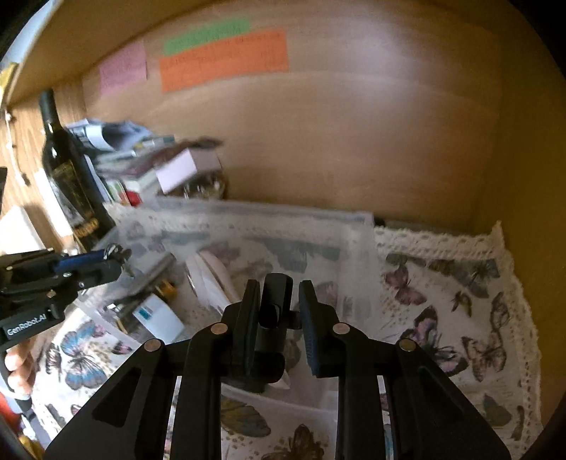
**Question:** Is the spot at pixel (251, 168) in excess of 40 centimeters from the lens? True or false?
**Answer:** false

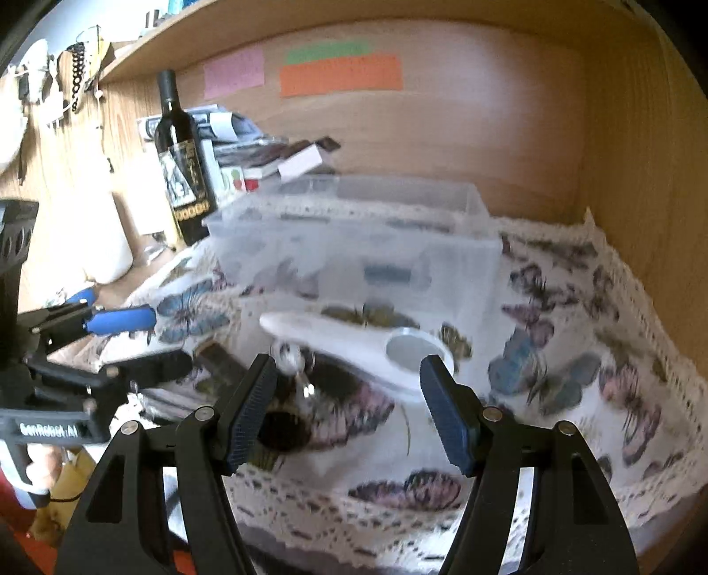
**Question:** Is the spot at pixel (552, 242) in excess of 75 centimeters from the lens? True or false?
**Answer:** false

